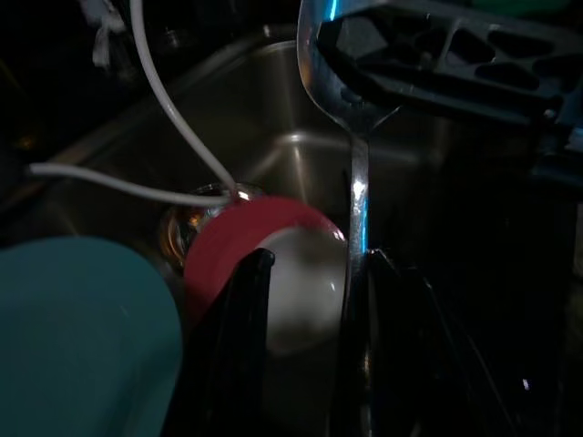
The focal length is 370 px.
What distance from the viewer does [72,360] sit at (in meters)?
0.199

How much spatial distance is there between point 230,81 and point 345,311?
526mm

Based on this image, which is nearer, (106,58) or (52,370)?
(52,370)

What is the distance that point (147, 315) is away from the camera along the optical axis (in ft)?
0.689

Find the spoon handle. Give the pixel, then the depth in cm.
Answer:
(357,219), 11.0 cm

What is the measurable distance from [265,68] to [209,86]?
0.119 metres

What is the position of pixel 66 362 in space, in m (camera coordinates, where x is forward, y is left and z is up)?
(0.198, 0.123, -0.081)

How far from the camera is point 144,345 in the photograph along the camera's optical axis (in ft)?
0.652

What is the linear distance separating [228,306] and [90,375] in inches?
6.31

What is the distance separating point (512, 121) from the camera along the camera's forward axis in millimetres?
107

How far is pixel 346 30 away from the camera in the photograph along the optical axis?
0.111 metres

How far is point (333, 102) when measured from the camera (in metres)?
0.124

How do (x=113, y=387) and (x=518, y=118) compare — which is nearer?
(x=518, y=118)

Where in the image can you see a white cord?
(172, 117)

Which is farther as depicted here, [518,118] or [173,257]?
[173,257]

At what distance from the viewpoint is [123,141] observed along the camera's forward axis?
17.34 inches

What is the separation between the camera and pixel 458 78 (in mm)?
101

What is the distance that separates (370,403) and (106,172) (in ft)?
1.409

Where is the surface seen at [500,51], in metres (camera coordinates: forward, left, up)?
(0.096, -0.054, 0.043)
